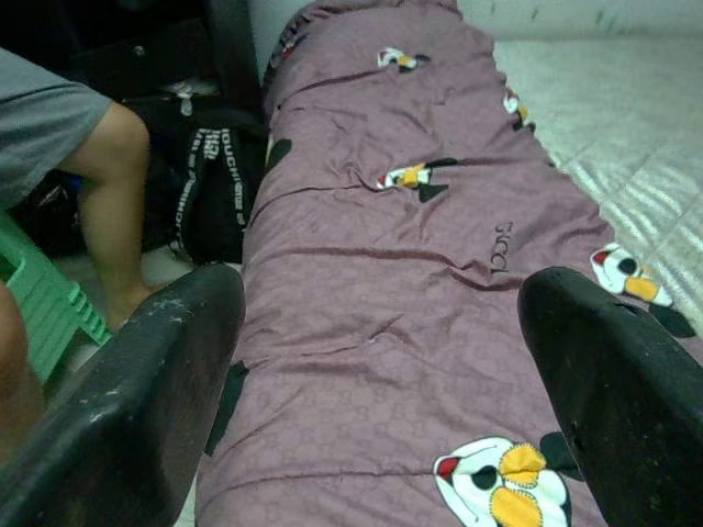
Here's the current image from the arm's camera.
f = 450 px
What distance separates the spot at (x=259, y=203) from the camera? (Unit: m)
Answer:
0.71
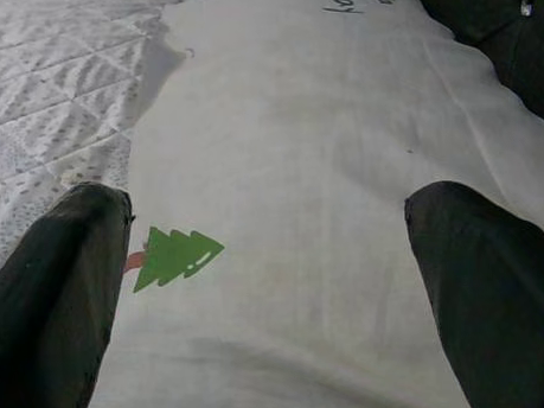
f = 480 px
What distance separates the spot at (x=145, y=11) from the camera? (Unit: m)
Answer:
0.80
